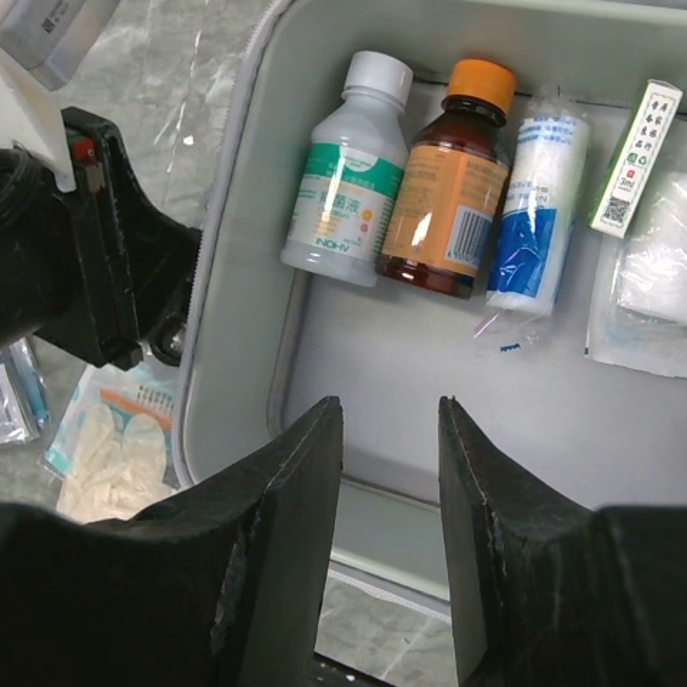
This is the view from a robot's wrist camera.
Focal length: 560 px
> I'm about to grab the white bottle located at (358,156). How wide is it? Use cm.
The white bottle located at (358,156): about 4.1 cm.
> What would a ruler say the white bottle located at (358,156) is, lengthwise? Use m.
It's about 0.098 m long.
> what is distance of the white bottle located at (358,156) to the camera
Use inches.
Around 9.4 in.
